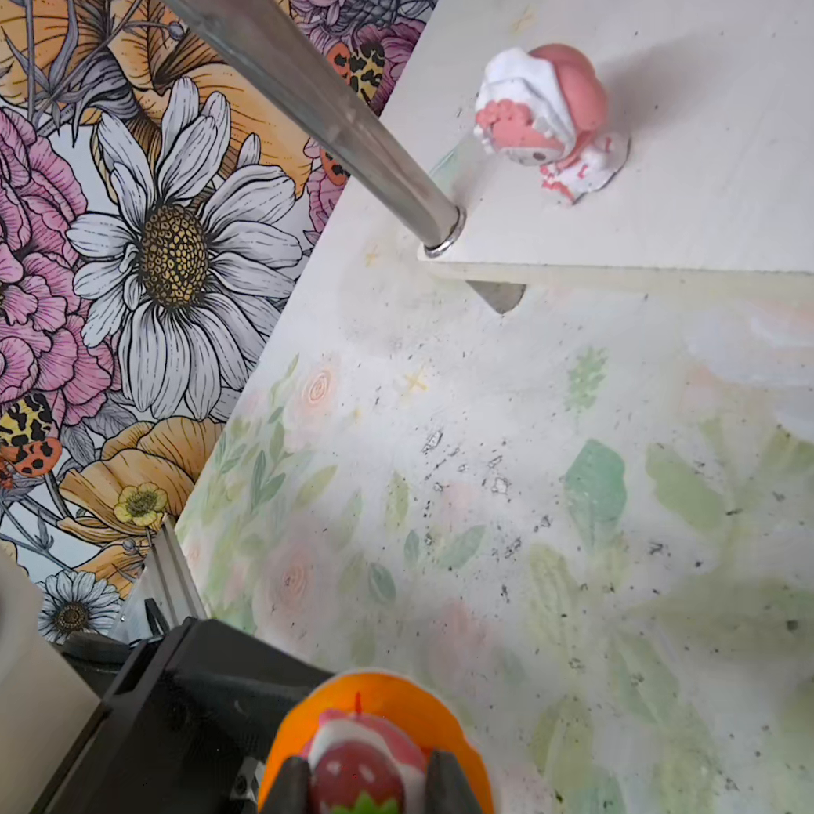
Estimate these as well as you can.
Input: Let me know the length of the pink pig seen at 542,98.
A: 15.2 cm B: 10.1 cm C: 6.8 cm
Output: C
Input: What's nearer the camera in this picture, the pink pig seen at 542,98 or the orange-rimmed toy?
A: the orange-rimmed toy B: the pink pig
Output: A
